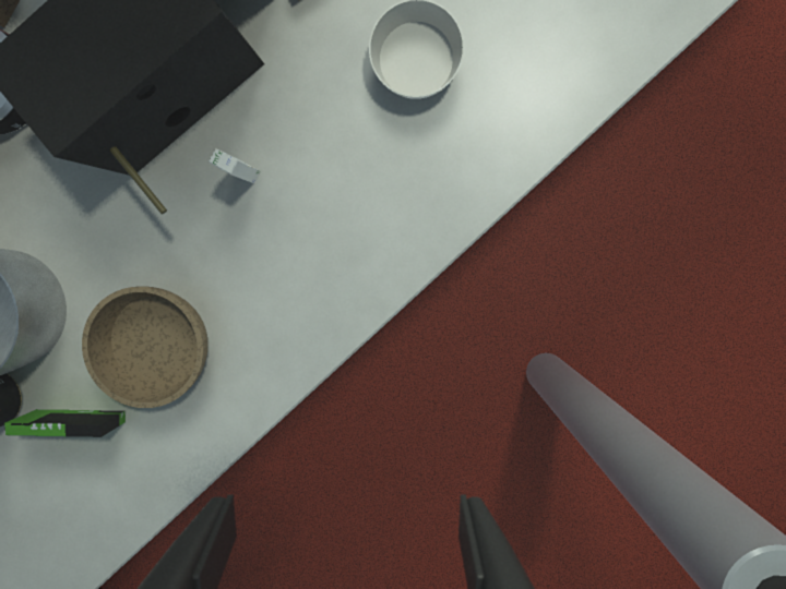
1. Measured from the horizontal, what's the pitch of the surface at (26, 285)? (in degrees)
88
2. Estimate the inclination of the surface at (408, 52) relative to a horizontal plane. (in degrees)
0
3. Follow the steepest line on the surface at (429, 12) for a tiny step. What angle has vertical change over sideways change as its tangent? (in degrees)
78
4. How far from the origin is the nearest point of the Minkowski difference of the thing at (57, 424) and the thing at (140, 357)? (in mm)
20
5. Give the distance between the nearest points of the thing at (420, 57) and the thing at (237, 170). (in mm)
123
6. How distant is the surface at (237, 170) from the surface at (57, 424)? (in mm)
258
